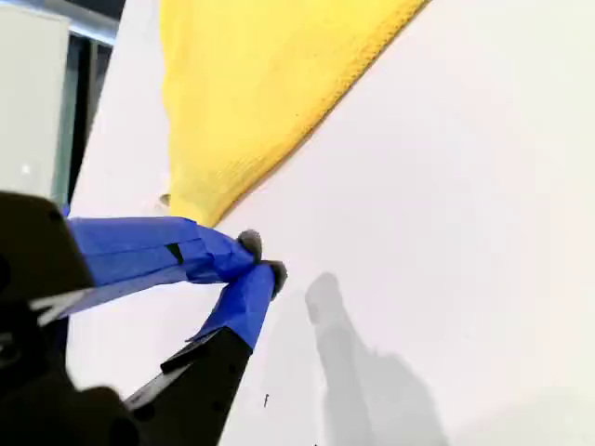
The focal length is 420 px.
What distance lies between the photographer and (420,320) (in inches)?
4.48

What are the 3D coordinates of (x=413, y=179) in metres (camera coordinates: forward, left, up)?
(0.121, -0.032, 0.012)

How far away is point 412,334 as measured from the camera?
0.12 m

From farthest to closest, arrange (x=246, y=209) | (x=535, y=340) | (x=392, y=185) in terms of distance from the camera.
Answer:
(x=246, y=209) > (x=392, y=185) > (x=535, y=340)

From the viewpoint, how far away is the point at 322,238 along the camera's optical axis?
14.9 centimetres

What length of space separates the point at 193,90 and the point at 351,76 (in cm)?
13.2

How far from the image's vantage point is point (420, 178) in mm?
119

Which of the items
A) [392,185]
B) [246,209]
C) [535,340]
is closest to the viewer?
[535,340]

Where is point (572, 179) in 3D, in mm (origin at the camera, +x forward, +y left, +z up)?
(89, -57, 9)

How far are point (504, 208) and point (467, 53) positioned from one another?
0.04m

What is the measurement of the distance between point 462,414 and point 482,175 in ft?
0.19

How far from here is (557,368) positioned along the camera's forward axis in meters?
0.09

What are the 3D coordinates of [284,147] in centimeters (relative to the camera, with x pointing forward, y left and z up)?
(16.8, 0.7, 3.0)

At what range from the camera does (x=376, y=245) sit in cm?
12.9

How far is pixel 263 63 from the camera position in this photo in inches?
7.26

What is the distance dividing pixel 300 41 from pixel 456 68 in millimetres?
72

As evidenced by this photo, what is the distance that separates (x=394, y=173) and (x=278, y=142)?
6.0cm

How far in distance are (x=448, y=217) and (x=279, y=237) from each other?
76 mm

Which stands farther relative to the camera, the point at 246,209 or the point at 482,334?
the point at 246,209

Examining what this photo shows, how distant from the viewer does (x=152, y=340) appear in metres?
0.26

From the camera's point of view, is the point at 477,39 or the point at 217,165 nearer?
the point at 477,39

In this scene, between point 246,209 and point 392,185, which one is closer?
point 392,185

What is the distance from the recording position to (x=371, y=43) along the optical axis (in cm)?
13.7
